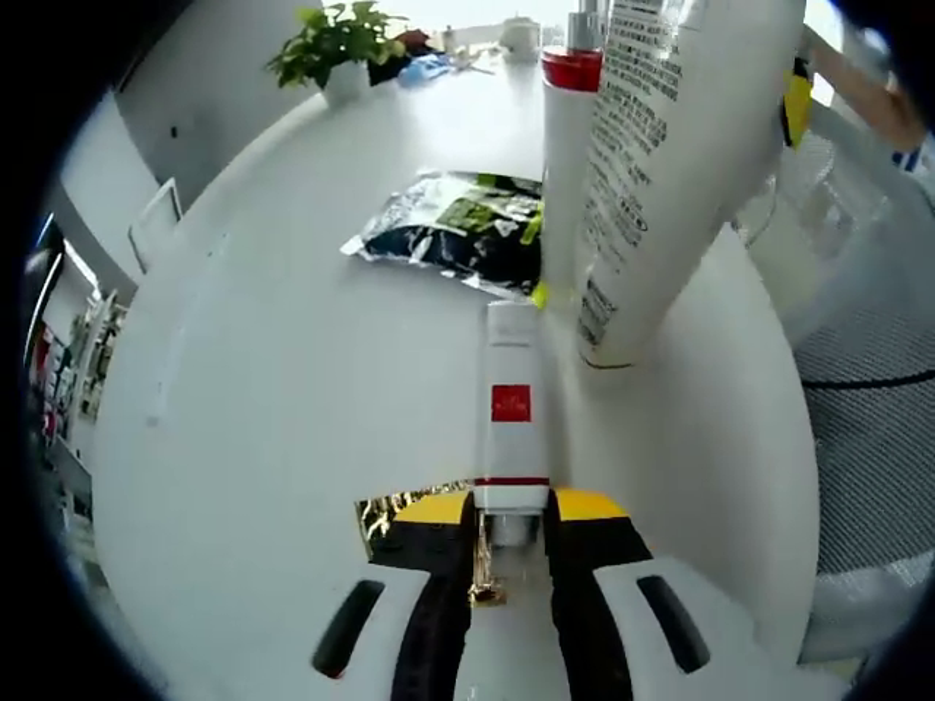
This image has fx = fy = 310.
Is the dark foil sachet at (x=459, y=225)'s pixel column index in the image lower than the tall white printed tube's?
yes

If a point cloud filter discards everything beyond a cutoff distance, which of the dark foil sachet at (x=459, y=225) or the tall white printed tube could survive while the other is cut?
the tall white printed tube

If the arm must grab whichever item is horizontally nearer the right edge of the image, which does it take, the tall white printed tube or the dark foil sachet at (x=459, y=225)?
the tall white printed tube

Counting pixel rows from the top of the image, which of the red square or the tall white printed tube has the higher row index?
the red square

